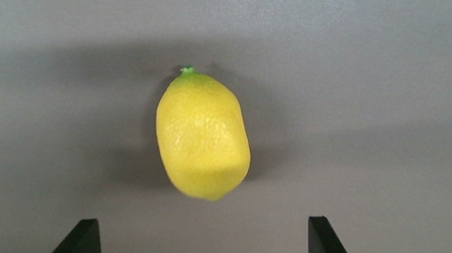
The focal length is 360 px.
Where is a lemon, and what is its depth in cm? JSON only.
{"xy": [203, 136], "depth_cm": 21.7}
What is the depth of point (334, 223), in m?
0.290
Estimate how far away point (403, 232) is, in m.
0.292
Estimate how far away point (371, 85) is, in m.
0.266
